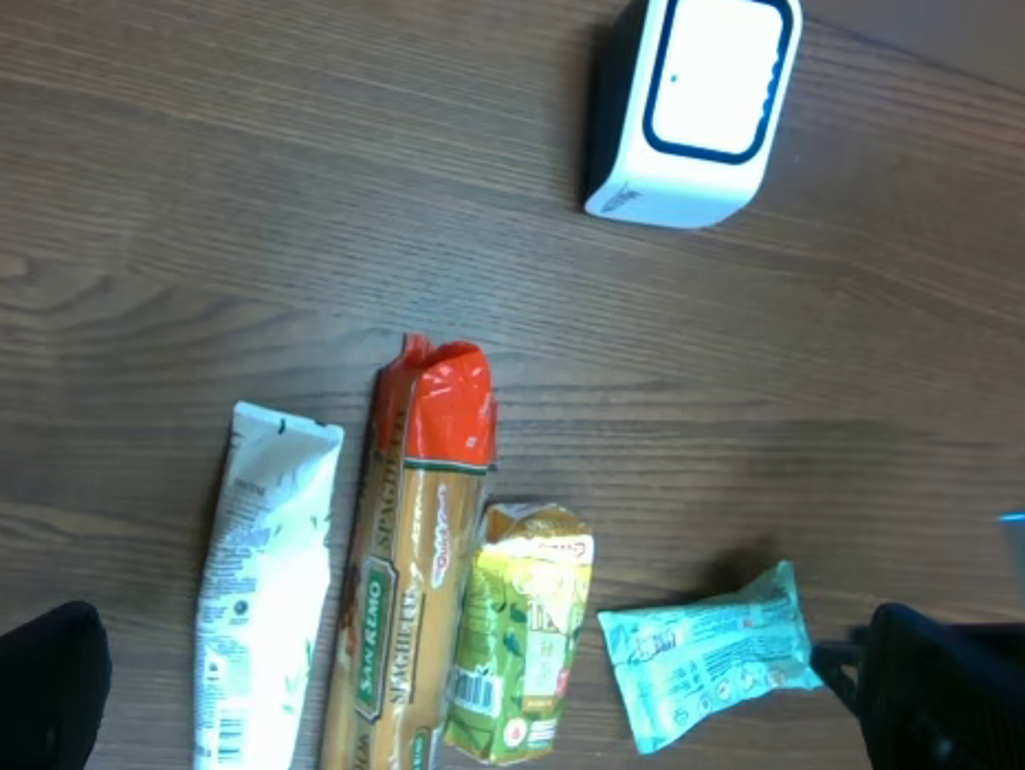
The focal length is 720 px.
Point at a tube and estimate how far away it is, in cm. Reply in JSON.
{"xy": [265, 564], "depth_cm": 35.2}
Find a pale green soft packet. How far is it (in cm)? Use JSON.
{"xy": [704, 654], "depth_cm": 43.5}
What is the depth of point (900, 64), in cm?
49.2
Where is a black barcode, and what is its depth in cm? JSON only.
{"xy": [476, 685], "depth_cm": 37.6}
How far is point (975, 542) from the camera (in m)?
0.515
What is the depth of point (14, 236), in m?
0.356
